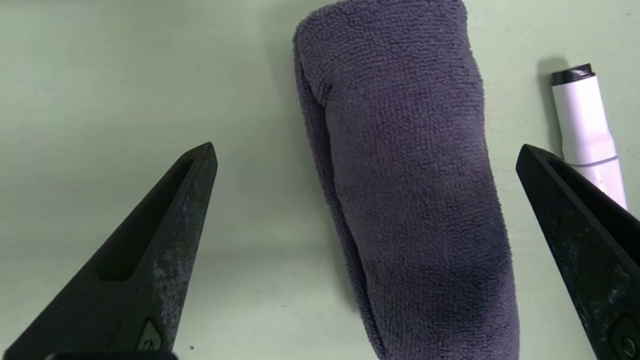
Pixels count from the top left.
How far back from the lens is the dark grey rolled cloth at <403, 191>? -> 11.3 cm
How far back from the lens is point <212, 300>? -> 16.7 cm
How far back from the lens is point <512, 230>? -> 16.5 cm
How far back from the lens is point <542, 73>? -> 15.7 cm
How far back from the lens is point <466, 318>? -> 11.8 cm
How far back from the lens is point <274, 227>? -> 16.3 cm
